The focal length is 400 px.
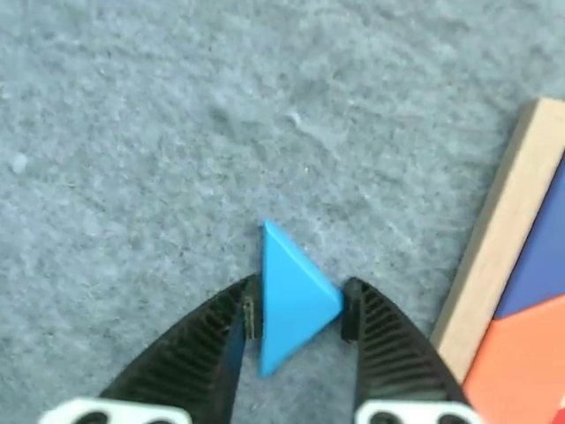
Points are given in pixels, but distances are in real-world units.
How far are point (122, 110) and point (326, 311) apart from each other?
0.086 meters

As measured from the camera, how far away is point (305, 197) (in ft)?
0.391

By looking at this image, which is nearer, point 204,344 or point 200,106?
point 204,344

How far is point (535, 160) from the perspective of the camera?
0.102 m

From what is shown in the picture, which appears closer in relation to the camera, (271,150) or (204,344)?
(204,344)

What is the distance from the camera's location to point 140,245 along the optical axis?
0.127 m

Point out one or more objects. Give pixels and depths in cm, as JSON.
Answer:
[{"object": "small blue triangle", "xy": [290, 301], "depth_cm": 11.2}, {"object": "square wooden tray", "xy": [494, 256], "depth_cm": 10.6}]

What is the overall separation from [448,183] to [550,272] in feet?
0.113

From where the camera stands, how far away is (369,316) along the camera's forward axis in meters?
0.102

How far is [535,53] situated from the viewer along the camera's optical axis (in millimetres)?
107

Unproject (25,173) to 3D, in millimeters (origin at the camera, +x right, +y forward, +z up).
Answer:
(-87, 129, 13)

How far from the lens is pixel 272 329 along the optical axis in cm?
11.4

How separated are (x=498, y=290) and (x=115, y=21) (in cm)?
13.4

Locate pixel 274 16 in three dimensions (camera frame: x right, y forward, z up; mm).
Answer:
(-5, 115, 56)

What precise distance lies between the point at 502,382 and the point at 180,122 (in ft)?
0.387

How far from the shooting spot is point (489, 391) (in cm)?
10.9

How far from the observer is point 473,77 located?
0.110 meters

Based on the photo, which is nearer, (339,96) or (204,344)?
(204,344)
